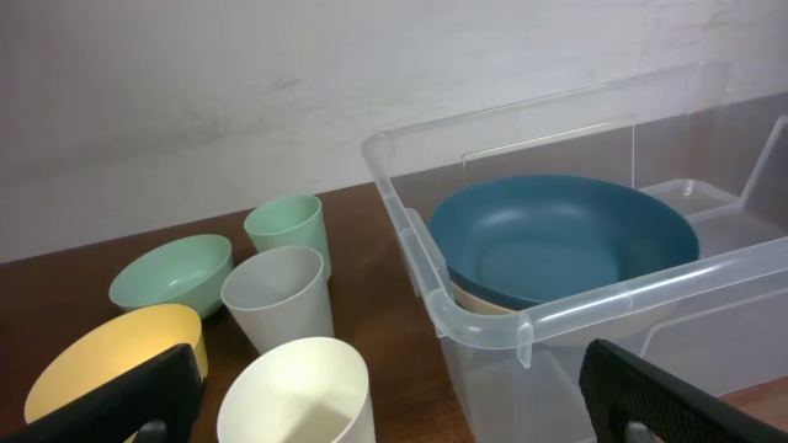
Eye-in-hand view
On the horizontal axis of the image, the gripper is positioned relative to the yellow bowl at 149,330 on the right.
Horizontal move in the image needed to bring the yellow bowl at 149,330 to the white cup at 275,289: right.
